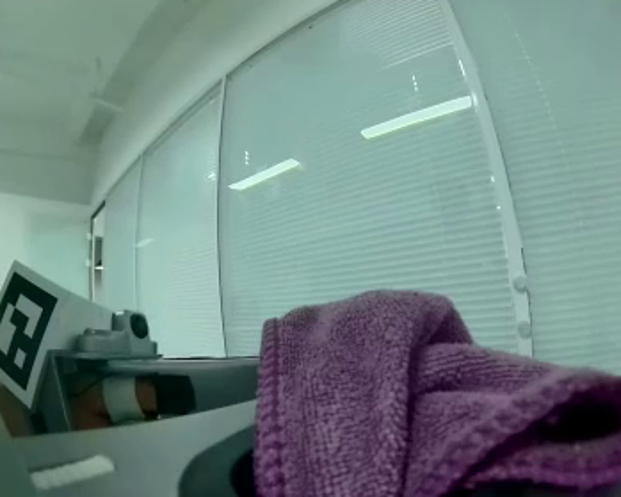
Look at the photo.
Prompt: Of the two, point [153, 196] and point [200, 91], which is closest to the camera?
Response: Between point [153, 196] and point [200, 91], the one closer to the camera is point [200, 91].

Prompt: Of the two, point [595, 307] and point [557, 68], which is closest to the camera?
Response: Between point [595, 307] and point [557, 68], the one closer to the camera is point [595, 307].

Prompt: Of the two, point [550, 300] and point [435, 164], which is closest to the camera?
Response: Between point [550, 300] and point [435, 164], the one closer to the camera is point [550, 300].

